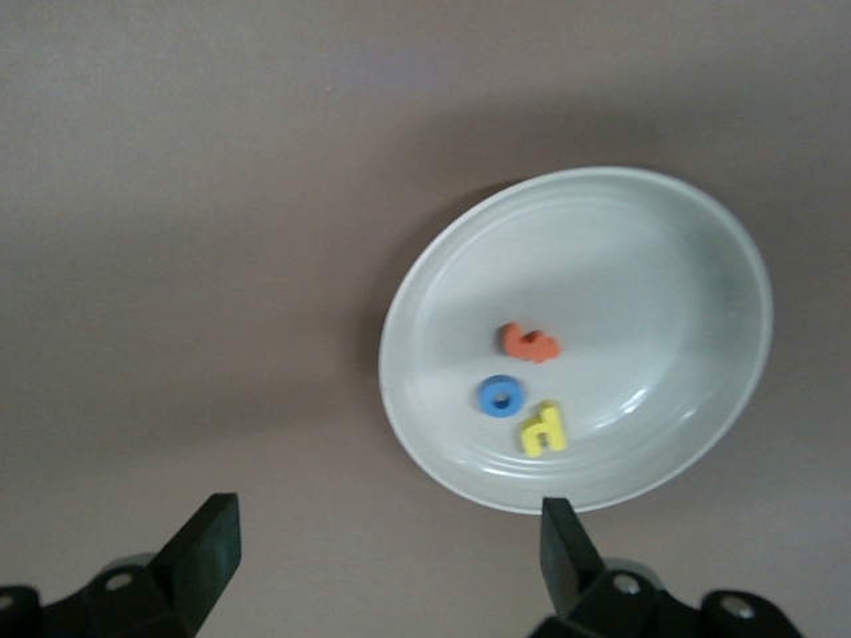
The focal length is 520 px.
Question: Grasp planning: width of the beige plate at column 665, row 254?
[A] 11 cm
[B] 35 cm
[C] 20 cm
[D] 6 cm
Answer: [C]

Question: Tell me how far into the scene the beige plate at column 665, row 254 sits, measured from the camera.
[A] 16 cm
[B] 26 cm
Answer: [B]

